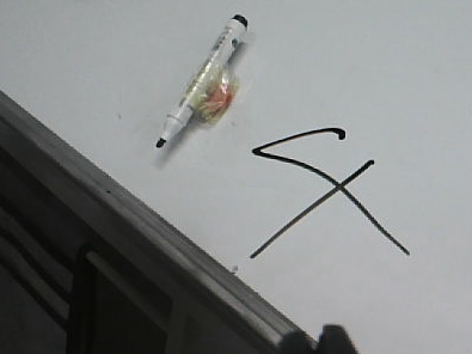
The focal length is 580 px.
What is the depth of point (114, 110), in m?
0.503
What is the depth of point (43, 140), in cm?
50.3
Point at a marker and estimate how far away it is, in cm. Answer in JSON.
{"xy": [234, 31], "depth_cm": 48.2}
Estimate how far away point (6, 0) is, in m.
0.636
